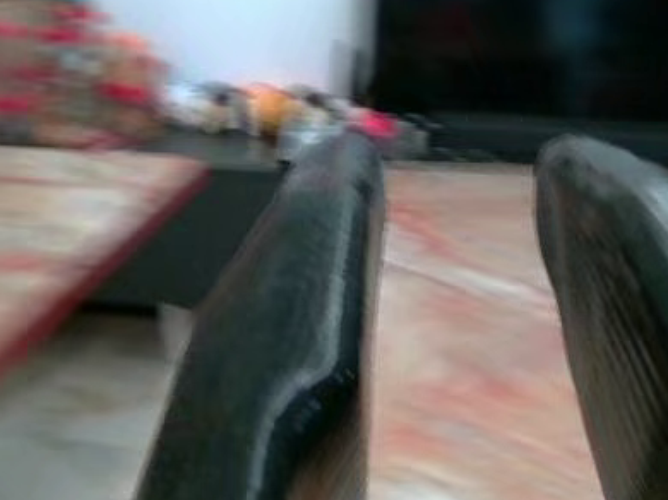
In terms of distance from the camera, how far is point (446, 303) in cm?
50.1

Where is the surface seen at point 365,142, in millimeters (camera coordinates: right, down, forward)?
(4, -15, 96)

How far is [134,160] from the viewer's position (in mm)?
898

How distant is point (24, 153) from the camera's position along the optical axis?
3.023ft

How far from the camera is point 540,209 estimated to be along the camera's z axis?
9.9cm

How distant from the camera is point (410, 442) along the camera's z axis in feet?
1.18

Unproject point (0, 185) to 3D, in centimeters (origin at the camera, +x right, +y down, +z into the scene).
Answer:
(-39.4, -7.7, 83.4)

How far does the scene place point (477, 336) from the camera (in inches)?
17.99

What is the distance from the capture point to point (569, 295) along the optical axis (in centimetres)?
8.7

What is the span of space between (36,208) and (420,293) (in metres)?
0.47

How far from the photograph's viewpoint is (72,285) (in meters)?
0.53

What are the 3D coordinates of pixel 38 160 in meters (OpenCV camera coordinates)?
(-0.380, -0.116, 0.902)

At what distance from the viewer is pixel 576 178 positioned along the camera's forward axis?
0.08 metres
